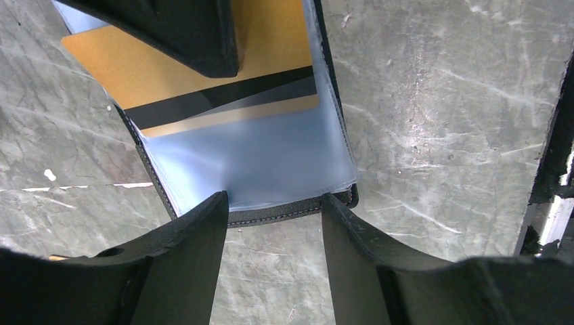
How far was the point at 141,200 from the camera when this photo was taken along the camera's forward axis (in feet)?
0.543

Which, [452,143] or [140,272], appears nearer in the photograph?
[140,272]

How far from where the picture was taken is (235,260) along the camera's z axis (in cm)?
17.9

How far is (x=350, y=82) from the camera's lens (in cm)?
12.8

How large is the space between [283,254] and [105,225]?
11.0 cm

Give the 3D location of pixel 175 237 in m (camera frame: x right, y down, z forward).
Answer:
(-0.033, 0.022, 0.087)

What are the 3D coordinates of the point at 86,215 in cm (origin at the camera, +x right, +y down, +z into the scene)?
(-12.0, 3.1, 17.4)

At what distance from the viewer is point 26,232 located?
0.604 ft

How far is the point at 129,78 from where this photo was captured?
0.397ft

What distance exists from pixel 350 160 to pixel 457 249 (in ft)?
0.272

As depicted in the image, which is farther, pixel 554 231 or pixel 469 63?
pixel 554 231

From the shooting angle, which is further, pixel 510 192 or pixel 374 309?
pixel 510 192

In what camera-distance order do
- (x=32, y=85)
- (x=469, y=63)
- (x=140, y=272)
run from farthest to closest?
1. (x=32, y=85)
2. (x=469, y=63)
3. (x=140, y=272)

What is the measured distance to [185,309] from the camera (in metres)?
0.086

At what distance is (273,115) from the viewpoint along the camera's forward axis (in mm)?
134

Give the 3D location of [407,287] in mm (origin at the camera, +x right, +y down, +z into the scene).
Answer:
(20, 20, 47)

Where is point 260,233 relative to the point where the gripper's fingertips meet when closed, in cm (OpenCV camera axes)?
(-0.8, 2.3, 1.9)

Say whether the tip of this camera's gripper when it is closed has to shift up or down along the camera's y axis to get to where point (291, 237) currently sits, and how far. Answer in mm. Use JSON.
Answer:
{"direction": "down", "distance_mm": 24}

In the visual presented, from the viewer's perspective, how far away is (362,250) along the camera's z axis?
78 mm

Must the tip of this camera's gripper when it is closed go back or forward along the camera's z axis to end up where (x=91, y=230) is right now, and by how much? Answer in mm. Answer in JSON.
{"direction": "forward", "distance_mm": 29}

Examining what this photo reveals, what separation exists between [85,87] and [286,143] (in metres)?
0.101

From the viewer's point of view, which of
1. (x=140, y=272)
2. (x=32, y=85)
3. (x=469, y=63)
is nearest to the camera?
(x=140, y=272)

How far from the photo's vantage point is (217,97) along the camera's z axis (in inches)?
5.02

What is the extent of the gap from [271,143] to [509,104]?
0.350 feet

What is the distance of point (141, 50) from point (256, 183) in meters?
0.078

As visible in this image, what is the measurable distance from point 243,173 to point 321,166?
40mm

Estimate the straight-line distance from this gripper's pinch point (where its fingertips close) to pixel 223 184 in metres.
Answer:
0.028
